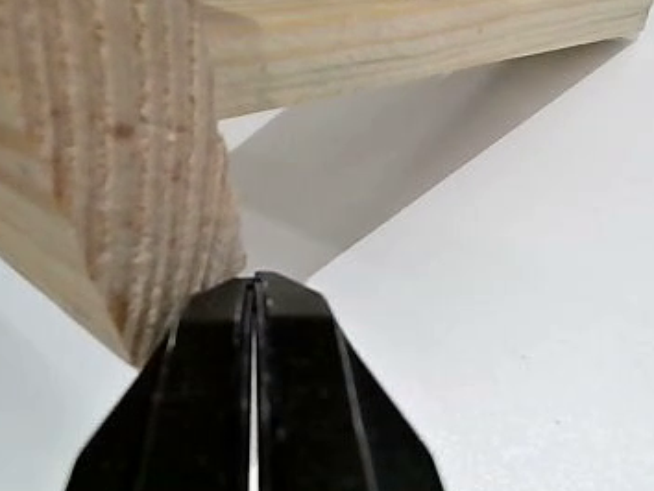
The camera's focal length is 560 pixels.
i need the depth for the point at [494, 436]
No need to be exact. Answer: 16 centimetres
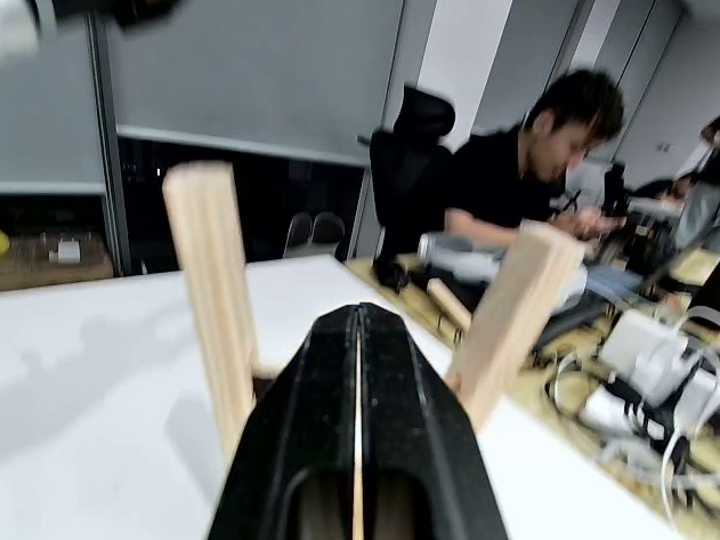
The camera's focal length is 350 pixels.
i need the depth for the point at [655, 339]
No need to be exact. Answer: 45 centimetres
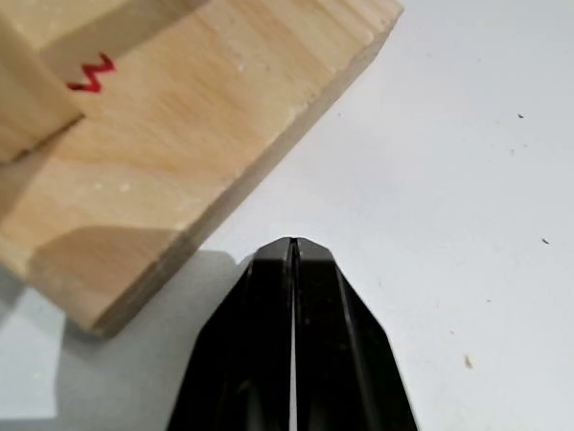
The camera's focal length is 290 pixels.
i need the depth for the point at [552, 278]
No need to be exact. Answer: 11 centimetres
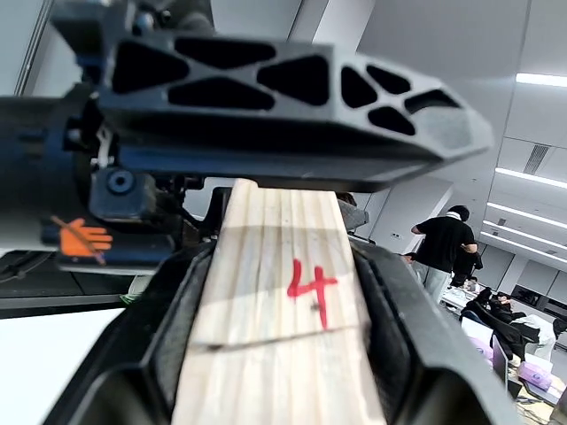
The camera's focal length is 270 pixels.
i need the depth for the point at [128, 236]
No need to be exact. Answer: 9 centimetres
